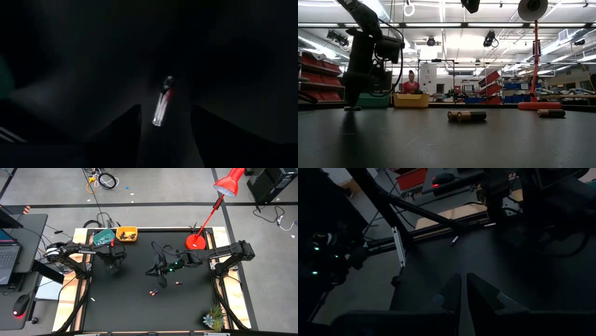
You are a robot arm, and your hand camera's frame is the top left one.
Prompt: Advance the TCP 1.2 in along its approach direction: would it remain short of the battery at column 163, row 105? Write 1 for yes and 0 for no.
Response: 0

